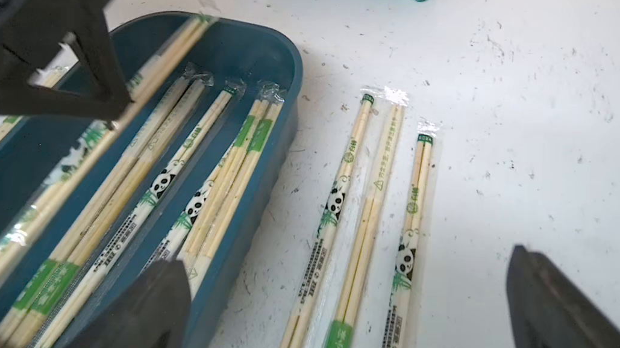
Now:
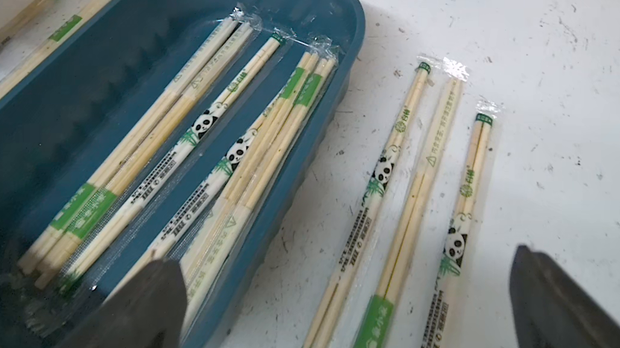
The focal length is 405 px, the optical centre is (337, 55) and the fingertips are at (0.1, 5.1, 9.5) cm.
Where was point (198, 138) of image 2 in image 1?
[157, 198]
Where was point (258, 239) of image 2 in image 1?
[220, 286]
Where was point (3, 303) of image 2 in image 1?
out of view
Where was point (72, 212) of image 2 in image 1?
[34, 290]
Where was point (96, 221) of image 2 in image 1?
[60, 295]
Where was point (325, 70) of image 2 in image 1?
[275, 114]
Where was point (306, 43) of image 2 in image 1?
[256, 92]
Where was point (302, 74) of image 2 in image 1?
[254, 122]
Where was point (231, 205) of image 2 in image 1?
[192, 257]
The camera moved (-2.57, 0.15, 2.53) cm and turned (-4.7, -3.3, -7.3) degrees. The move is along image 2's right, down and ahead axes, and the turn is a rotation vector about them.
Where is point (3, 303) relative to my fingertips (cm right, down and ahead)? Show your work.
Match in image 1: out of view, so can't triangulate
Depth by eye ≈ 21.5 cm
Right of the camera ≈ -17.8 cm
Down from the camera ≈ 12.4 cm
From the fingertips = (right, down, depth) - fingertips = (-17.8, 12.4, 21.5) - (0.1, 5.1, 9.5) = (-17.9, 7.3, 12.0) cm
If I closed now, would that point be between the fingertips? no
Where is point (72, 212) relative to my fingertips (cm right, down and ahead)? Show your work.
Match in image 1: (34, 290)
Lens distortion: small, but non-square pixels can throw off triangulation
Depth by eye ≈ 24.4 cm
Right of the camera ≈ -16.1 cm
Down from the camera ≈ 8.9 cm
From the fingertips = (right, down, depth) - fingertips = (-16.1, 8.9, 24.4) - (0.1, 5.1, 9.5) = (-16.2, 3.8, 14.9) cm
If I closed now, would that point be between the fingertips? no
